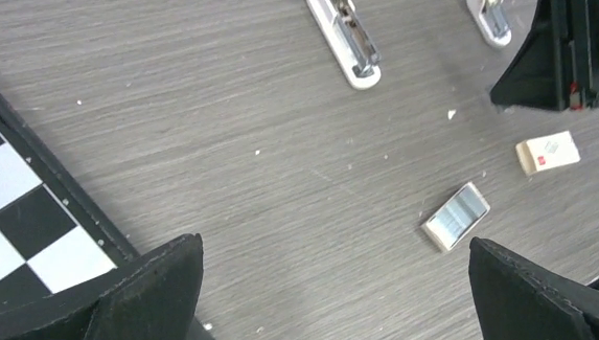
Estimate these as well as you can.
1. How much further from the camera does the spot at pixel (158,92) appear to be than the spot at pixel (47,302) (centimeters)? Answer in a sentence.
It's 27.0 cm farther away.
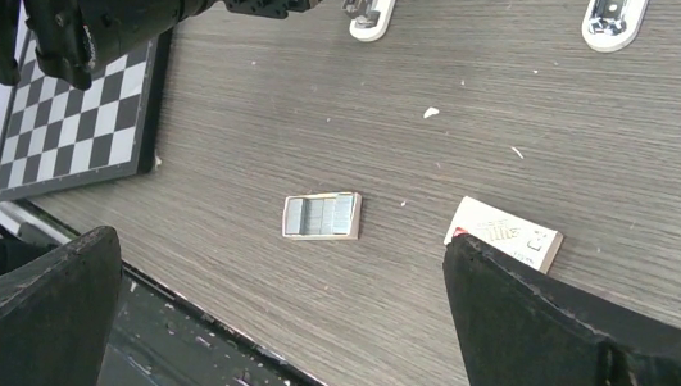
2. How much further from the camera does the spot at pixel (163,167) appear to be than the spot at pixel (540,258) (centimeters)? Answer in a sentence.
It's 21.8 cm farther away.
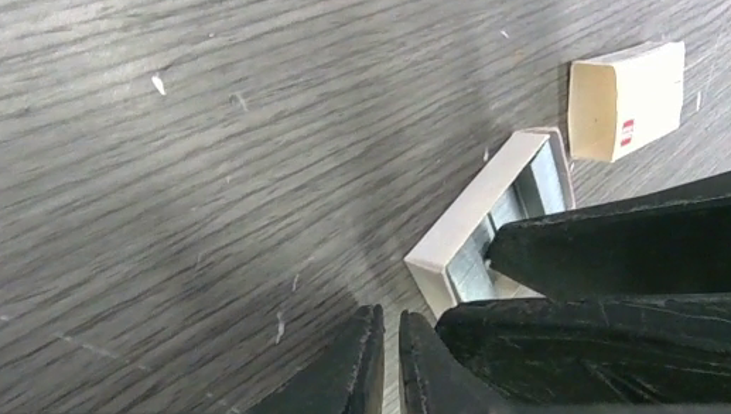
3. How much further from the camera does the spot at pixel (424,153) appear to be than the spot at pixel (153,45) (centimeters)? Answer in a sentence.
It's 4.9 cm farther away.
